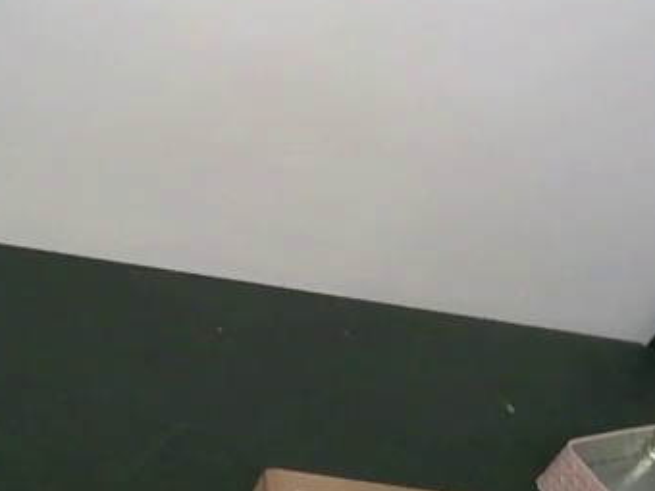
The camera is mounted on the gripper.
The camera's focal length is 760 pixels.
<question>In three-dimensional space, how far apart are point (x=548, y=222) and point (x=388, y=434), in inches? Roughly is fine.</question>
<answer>14 in</answer>
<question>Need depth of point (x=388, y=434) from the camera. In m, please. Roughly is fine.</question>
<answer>0.65 m</answer>
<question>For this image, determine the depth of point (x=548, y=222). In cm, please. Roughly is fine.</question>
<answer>88 cm</answer>
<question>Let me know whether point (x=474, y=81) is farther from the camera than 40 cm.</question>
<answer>yes</answer>
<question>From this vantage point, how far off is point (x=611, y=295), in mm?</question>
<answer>980 mm</answer>
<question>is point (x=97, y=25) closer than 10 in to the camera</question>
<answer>no</answer>
